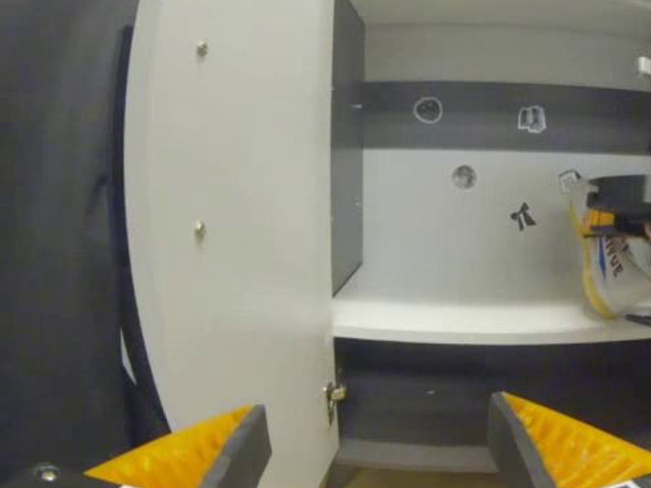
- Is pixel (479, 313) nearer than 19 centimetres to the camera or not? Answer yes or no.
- No.
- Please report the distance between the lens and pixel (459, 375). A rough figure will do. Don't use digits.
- Sixty-two centimetres.
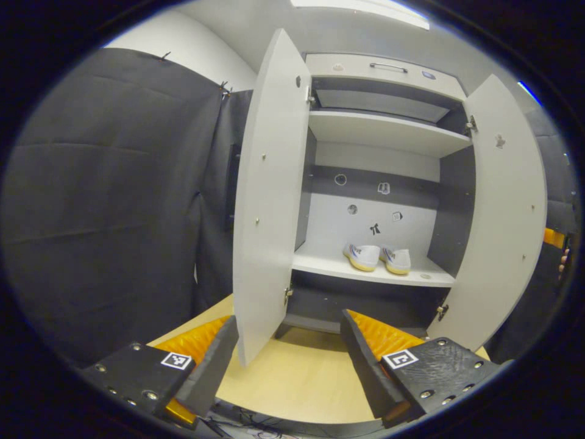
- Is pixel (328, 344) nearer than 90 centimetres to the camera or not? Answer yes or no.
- Yes.
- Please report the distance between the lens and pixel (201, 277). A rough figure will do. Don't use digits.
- One hundred seven centimetres.
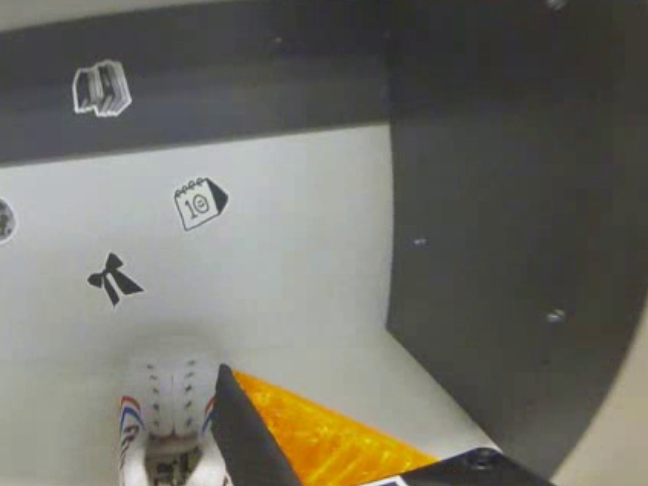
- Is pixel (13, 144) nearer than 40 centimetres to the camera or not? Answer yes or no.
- Yes.
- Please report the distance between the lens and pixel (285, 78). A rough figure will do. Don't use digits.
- Thirty-six centimetres.
